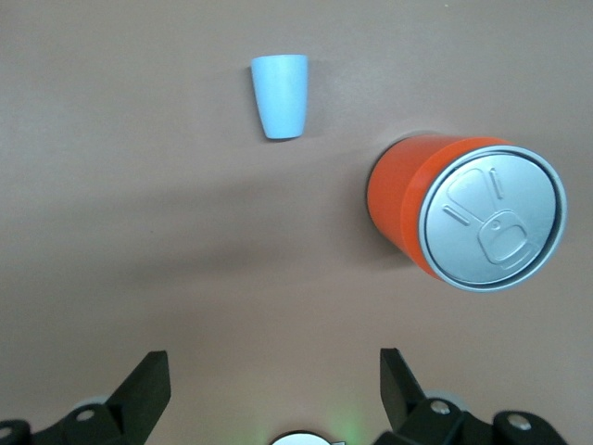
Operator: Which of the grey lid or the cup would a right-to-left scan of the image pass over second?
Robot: The cup
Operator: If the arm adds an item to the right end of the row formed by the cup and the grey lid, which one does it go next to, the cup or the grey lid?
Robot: The grey lid
